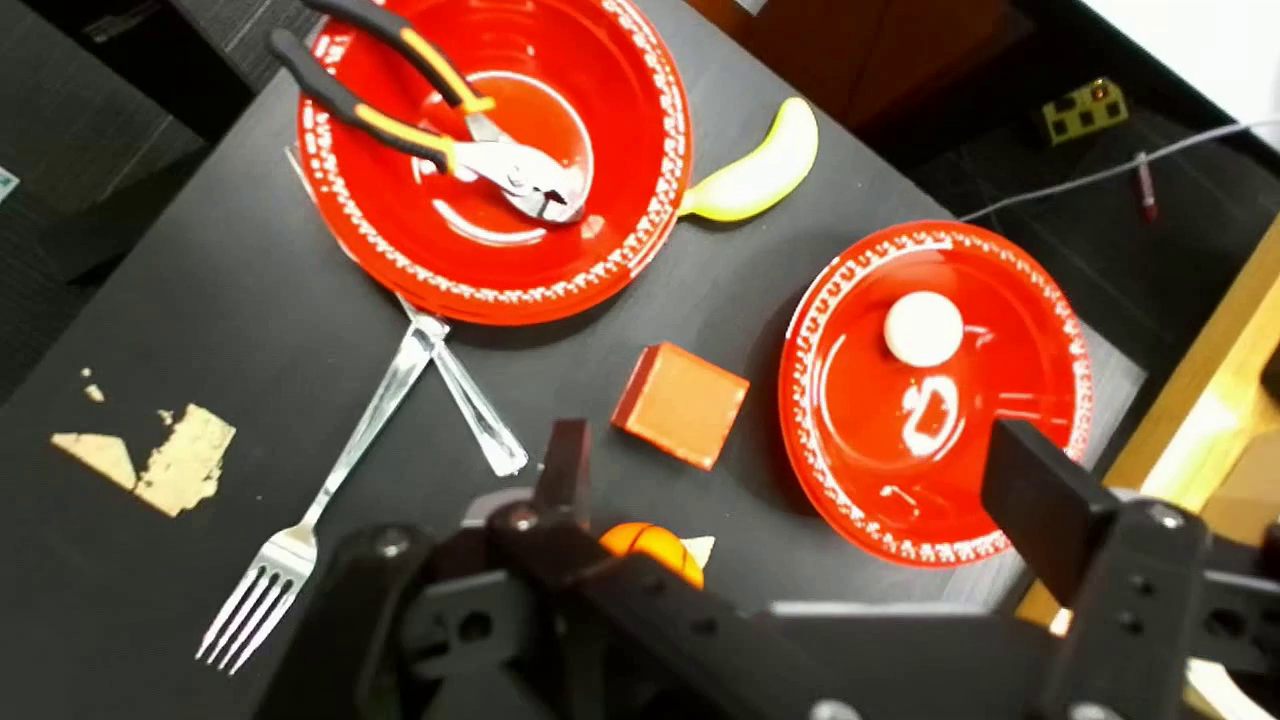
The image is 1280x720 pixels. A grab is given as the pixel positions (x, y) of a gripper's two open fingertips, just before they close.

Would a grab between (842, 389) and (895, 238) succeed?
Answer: No

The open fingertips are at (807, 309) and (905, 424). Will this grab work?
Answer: No

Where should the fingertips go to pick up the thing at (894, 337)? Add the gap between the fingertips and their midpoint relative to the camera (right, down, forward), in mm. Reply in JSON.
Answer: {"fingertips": [[827, 243], [909, 380]], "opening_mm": 90, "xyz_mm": [124, -27, 406]}

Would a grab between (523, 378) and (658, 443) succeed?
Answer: No

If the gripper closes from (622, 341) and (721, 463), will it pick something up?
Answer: Yes

